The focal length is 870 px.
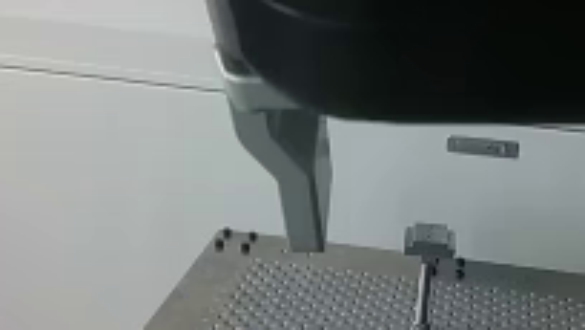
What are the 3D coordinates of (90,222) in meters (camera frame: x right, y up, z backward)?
(-0.353, -0.102, -1.611)

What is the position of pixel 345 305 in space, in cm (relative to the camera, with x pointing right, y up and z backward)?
(5.3, -14.2, -87.8)

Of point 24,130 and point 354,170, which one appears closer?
point 354,170

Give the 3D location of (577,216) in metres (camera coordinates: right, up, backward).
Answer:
(0.469, -0.085, -1.392)

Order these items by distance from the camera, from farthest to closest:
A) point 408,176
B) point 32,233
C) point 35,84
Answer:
point 32,233
point 35,84
point 408,176

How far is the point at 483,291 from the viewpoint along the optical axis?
90.9 cm

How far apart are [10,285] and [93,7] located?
54.0cm

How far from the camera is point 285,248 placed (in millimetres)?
994

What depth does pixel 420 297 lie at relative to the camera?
0.829 m

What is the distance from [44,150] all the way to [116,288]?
28.1cm

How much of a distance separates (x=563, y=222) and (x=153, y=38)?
2.697 feet

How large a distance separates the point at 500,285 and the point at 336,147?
1.848 ft

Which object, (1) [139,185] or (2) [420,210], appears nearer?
(2) [420,210]

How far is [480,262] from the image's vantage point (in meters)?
0.970

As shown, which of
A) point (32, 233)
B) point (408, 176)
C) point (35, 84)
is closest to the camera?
point (408, 176)

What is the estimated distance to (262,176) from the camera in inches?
58.92

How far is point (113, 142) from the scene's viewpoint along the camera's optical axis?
1539 millimetres

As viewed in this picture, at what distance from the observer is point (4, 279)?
1.702 m

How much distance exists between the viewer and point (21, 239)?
1659 millimetres

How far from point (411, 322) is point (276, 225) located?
699mm

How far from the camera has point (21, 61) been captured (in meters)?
1.531

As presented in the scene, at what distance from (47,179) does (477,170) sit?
74.9cm
